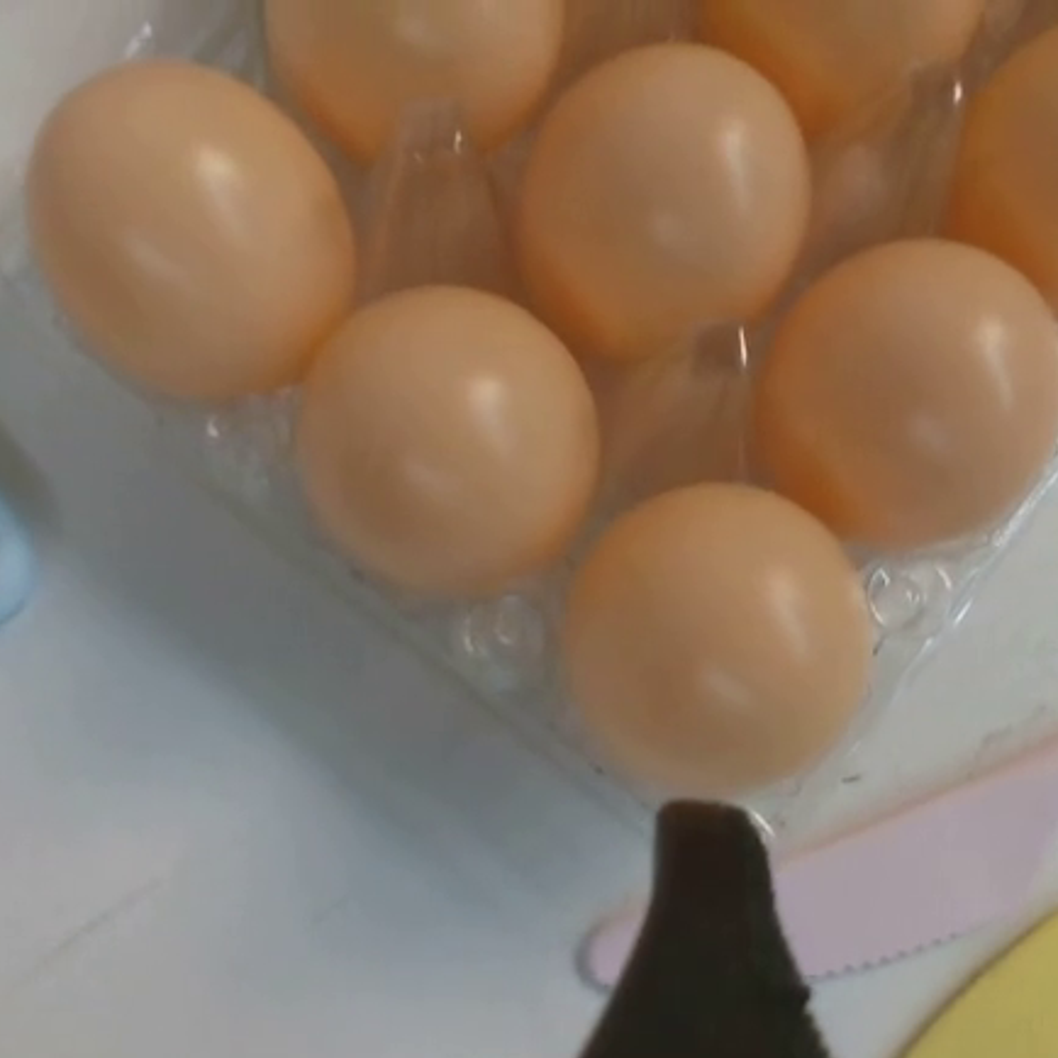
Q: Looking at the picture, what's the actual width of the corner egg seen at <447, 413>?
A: 4 cm
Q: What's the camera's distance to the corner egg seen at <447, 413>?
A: 20 cm
